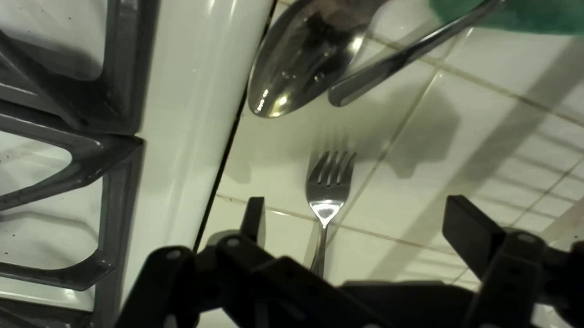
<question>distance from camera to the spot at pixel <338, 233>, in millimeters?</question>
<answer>Depth: 221 millimeters.</answer>
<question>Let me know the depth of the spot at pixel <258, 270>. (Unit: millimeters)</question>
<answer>The camera is 92 millimeters from the spot at pixel <258, 270>.</answer>
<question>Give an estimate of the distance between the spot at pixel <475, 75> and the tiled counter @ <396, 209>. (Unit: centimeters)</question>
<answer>Around 8.9 centimeters.</answer>
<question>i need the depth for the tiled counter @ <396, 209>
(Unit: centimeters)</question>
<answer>About 20.8 centimeters from the camera.</answer>
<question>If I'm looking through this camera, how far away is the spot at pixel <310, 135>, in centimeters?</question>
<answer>Roughly 17.5 centimeters from the viewpoint.</answer>
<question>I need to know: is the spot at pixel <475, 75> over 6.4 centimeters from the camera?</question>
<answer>Yes</answer>
